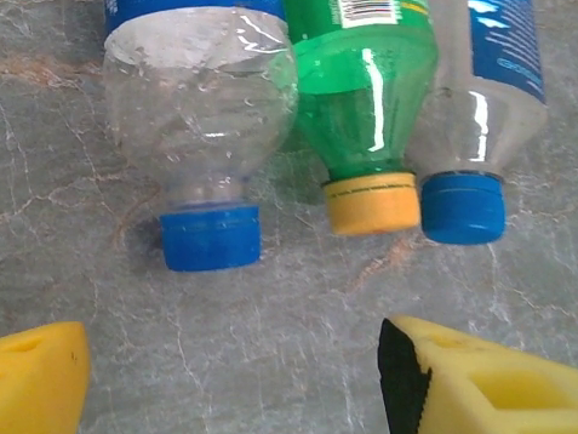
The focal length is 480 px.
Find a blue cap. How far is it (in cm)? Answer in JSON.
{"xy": [463, 203], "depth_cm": 17.6}
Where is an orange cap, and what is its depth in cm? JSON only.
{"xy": [379, 203], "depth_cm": 15.2}
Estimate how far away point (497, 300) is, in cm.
22.7
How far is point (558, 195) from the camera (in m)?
0.27
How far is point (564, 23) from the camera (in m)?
0.32
